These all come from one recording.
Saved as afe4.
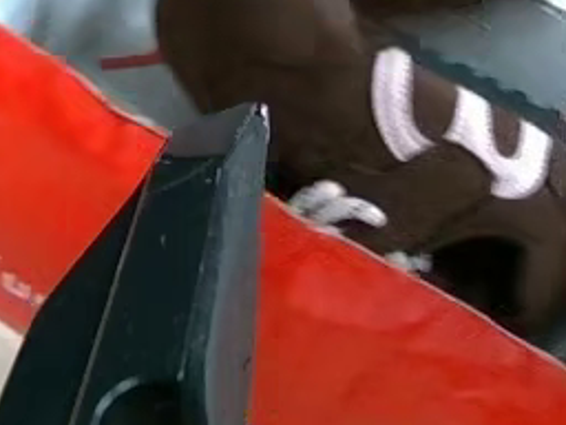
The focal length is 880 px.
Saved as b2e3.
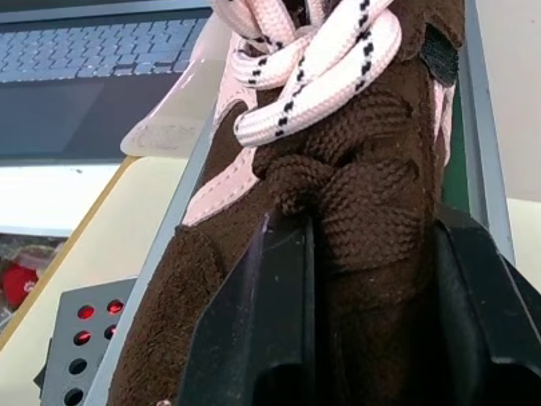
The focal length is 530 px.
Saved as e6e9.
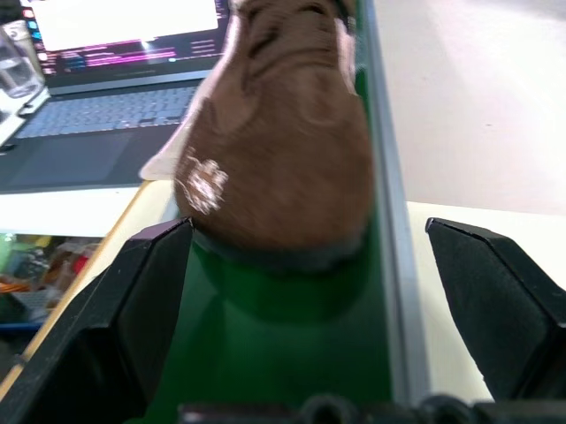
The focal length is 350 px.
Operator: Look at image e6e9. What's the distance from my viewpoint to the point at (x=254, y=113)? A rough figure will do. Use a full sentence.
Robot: The point at (x=254, y=113) appears at a camera distance of 4 inches.
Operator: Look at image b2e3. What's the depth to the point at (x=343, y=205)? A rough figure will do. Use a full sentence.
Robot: In camera coordinates, the point at (x=343, y=205) has a depth of 3 inches.
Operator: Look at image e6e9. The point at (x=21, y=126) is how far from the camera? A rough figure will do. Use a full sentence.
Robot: The point at (x=21, y=126) sits 19 inches from the camera.
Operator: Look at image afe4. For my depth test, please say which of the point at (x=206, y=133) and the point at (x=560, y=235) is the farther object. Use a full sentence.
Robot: Comparing the point at (x=560, y=235) and the point at (x=206, y=133), the more distant object is the point at (x=560, y=235).
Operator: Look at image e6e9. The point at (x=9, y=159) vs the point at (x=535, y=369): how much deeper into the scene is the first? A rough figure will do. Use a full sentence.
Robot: The distance from the camera to the point at (x=9, y=159) exceeds that to the point at (x=535, y=369) by 14 inches.
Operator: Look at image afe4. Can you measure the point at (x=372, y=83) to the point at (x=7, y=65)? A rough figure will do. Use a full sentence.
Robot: The distance of the point at (x=372, y=83) from the point at (x=7, y=65) is about 3 inches.
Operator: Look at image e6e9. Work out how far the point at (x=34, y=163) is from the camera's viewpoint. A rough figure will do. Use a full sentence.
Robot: Looking through the camera, the point at (x=34, y=163) is about 16 inches away.
